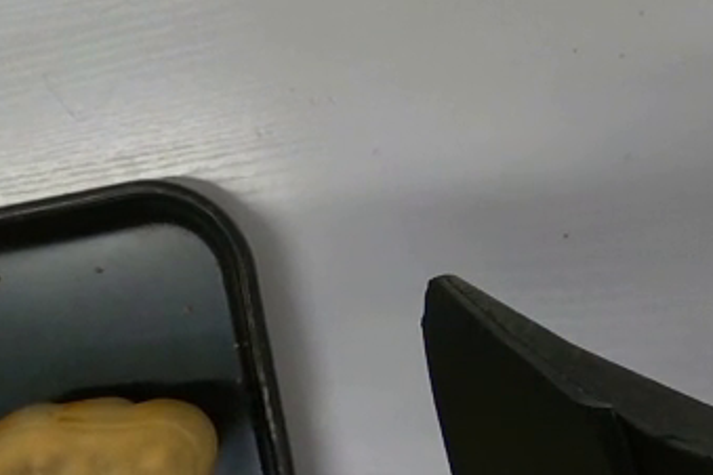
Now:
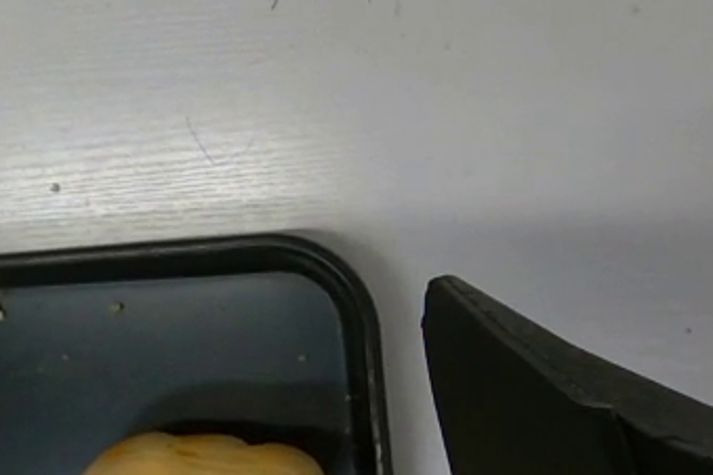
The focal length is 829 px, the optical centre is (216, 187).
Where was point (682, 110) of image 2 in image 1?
[538, 14]
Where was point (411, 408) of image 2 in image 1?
[300, 349]
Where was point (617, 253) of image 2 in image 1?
[488, 166]
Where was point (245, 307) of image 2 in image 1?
[122, 265]
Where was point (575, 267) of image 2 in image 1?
[448, 186]
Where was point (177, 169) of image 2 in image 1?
[40, 129]
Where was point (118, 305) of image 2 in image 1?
out of view
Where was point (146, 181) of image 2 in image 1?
[9, 145]
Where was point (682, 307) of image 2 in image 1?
[557, 214]
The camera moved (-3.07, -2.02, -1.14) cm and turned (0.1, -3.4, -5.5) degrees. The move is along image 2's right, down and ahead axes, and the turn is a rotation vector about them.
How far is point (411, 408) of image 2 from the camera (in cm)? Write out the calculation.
In image 1: (300, 349)
Lens distortion: small
Without the rotation = (300, 349) rotated by (-0.1, 3.4, 5.5) degrees = (334, 361)
Shift in x = 334 − 411 = -77 px
Pixels from centre = 334 − 216 = 118 px
Depth = (focal length × move right − pixels from centre × move ahead) ÷ shift = (829 × (-3.07) − 118 × (-1.14)) ÷ (-77) = (-2545.03 − (-134.52)) ÷ (-77) = -2410.51 ÷ (-77) = 31.3 cm
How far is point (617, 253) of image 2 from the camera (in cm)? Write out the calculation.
In image 1: (488, 166)
Lens distortion: small
Without the rotation = (488, 166) rotated by (-0.1, 3.4, 5.5) degrees = (544, 196)
Shift in x = 544 − 617 = -73 px
Pixels from centre = 544 − 216 = 328 px
Depth = (focal length × move right − pixels from centre × move ahead) ÷ shift = (829 × (-3.07) − 328 × (-1.14)) ÷ (-73) = (-2545.03 − (-373.92)) ÷ (-73) = -2171.11 ÷ (-73) = 29.7 cm
